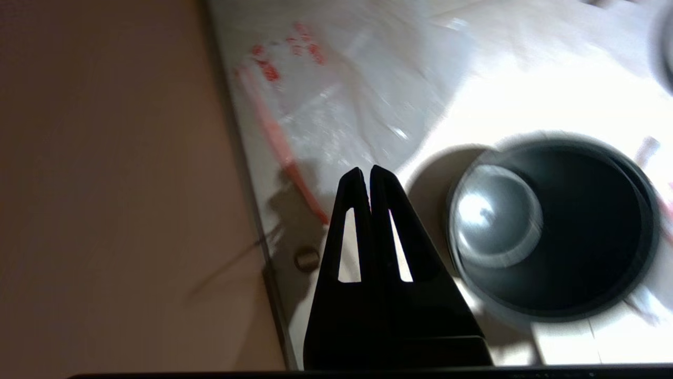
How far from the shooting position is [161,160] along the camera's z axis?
496mm

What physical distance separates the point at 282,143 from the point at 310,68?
190 millimetres

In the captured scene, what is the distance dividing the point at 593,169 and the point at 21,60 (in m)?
0.699

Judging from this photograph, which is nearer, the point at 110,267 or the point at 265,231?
the point at 110,267

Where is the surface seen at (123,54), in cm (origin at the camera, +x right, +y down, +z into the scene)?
(-29.9, -19.7, 48.0)

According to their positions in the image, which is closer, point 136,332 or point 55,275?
point 55,275

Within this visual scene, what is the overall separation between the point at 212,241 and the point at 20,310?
0.315 metres

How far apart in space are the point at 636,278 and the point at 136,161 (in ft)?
2.099

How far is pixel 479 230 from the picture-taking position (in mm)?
705

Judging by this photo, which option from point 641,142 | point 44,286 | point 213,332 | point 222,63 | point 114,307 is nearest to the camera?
point 44,286

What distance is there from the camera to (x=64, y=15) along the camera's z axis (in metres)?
0.392

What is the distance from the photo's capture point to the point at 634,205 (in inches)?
17.50

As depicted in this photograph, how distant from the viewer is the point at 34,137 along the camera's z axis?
0.309 meters

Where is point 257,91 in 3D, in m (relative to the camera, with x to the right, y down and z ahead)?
(-0.188, -0.246, 0.820)

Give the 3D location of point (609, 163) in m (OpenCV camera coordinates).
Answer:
(0.370, -0.041, 0.461)

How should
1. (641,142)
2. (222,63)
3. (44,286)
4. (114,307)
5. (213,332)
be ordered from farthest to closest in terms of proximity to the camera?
1. (222,63)
2. (641,142)
3. (213,332)
4. (114,307)
5. (44,286)

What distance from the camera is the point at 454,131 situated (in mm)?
732

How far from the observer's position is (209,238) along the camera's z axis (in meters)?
0.562

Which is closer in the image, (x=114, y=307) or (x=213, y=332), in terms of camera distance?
(x=114, y=307)

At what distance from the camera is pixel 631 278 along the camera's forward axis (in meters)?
0.421

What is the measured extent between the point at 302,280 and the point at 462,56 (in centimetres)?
60.6

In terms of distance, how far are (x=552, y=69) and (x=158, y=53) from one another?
747mm

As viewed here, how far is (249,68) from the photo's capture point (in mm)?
820
